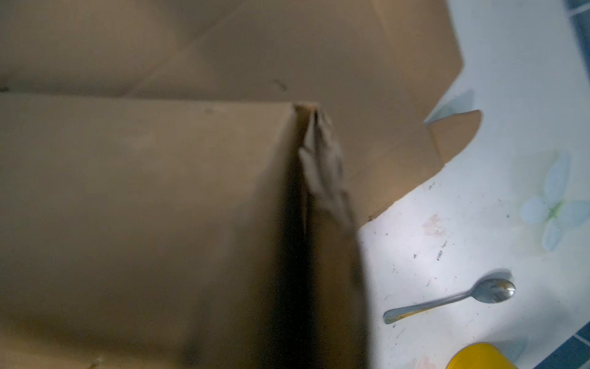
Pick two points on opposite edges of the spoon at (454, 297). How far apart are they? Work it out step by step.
Actual span ≈ 16.1 cm
Opposite edges: (386, 311), (514, 286)
Span in pixels = sqrt((514 - 386)^2 + (311 - 286)^2) = 130 px
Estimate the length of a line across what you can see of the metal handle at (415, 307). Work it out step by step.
Actual span ≈ 11.9 cm
Opposite edges: (383, 318), (470, 290)
Span in pixels = sqrt((470 - 383)^2 + (318 - 290)^2) = 91 px
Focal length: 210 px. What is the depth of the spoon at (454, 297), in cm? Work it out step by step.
Distance = focal length * actual span / span in pixels = 210 * 16.1 / 130 = 26.0 cm
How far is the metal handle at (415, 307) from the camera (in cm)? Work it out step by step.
Distance = focal length * actual span / span in pixels = 210 * 11.9 / 91 = 27.5 cm
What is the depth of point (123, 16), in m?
0.15
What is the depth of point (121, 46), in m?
0.15
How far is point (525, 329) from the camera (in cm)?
29.9
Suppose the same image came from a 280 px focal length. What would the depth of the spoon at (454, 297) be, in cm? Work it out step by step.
Distance = focal length * actual span / span in pixels = 280 * 16.1 / 130 = 34.7 cm
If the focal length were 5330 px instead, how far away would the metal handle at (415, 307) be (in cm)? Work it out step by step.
Distance = focal length * actual span / span in pixels = 5330 * 11.9 / 91 = 697.0 cm
